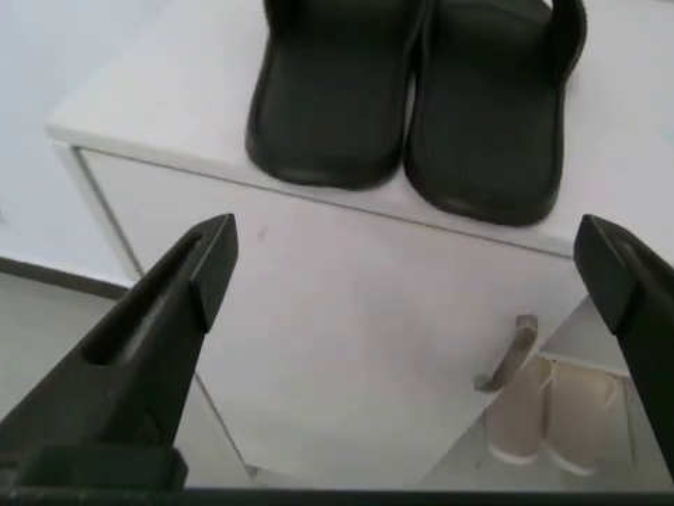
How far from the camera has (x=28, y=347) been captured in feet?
3.37

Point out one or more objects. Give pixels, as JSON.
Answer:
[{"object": "slim handle", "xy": [513, 357]}]

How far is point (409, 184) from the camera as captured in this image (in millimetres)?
249

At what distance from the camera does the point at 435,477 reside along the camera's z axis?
76.1 centimetres

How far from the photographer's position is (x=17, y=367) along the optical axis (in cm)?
103.1

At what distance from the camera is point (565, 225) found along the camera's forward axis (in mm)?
232

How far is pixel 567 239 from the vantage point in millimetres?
229

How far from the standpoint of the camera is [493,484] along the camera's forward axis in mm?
751

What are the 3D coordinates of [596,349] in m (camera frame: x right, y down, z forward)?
(0.256, 0.095, 0.430)

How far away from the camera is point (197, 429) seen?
94.3 centimetres
